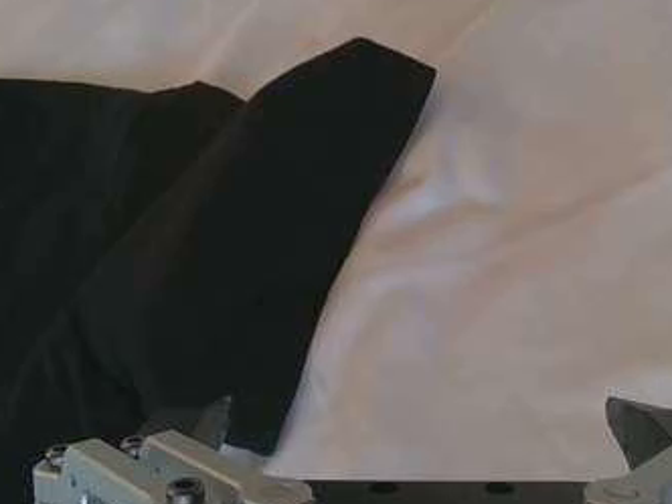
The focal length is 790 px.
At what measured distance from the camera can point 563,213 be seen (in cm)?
28.2

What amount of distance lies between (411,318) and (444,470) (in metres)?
0.058

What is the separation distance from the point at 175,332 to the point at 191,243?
0.035 m

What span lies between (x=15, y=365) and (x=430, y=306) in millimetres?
165

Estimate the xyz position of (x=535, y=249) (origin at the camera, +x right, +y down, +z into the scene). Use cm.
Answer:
(7.0, -0.1, 27.6)

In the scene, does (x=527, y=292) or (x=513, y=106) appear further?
(x=513, y=106)

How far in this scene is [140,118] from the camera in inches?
16.22

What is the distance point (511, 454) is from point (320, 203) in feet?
0.407

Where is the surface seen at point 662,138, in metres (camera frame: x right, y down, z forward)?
(0.123, -0.043, 0.290)

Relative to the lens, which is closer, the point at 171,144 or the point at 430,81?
the point at 430,81

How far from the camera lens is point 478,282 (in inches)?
10.84

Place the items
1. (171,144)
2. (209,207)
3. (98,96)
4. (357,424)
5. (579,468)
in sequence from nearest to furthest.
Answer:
(579,468) → (357,424) → (209,207) → (171,144) → (98,96)

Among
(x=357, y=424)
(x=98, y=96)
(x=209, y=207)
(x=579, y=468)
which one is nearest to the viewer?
(x=579, y=468)

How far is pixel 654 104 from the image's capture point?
0.989 feet

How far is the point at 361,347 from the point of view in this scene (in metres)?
0.274

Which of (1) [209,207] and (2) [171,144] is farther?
(2) [171,144]

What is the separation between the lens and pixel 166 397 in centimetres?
26.5

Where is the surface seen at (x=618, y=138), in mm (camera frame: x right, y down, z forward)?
(108, -43, 296)

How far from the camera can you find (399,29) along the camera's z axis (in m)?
0.410

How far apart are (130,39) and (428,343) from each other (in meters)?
0.318

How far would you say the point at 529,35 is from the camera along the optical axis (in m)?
0.344

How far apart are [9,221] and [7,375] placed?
95 mm

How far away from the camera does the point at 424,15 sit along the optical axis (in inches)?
16.24
